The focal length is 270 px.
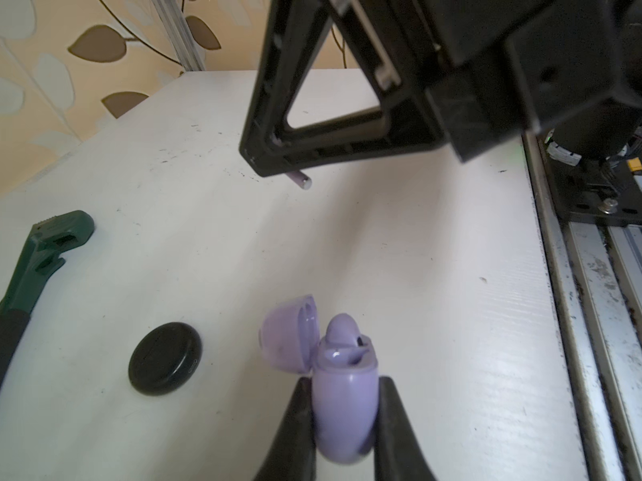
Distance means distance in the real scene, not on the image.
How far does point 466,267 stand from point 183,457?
0.24 metres

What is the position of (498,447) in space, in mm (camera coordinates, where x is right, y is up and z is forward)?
(105, -114, 149)

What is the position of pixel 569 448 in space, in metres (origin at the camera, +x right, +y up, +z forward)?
(0.143, -0.112, 0.141)

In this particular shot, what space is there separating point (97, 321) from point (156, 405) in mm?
110

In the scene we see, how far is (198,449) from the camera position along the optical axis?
18.3 cm

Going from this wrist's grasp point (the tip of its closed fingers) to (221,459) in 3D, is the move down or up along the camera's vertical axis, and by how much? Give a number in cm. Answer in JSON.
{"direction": "down", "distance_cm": 7.9}

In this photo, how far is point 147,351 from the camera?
21.3 cm

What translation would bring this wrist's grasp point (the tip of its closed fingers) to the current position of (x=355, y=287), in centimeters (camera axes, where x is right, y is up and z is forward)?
(2.3, 1.2, 13.9)

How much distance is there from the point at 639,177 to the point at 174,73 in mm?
871

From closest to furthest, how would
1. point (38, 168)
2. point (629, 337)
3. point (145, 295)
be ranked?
point (629, 337) < point (145, 295) < point (38, 168)

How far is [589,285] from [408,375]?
0.16m

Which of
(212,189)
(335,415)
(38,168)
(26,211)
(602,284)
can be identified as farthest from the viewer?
(38,168)

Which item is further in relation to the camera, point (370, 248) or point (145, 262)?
point (145, 262)

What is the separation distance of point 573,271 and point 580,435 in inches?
4.68

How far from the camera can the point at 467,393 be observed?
16.8cm

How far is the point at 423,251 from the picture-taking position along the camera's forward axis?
0.24m

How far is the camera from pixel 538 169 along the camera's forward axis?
27.3 cm

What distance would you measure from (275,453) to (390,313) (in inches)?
6.27

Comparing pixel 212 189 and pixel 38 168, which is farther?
pixel 38 168

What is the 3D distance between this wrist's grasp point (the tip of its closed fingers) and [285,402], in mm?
114

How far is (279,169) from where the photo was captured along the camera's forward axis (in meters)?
0.11

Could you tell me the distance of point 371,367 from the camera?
0.248 feet

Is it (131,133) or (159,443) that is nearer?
(159,443)

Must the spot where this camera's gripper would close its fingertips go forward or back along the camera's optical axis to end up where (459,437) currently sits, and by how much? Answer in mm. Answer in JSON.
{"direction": "forward", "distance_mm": 62}

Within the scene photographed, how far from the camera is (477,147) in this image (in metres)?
0.06

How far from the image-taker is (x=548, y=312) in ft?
0.61

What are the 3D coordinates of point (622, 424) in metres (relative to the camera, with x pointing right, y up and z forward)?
(0.177, -0.101, 0.141)
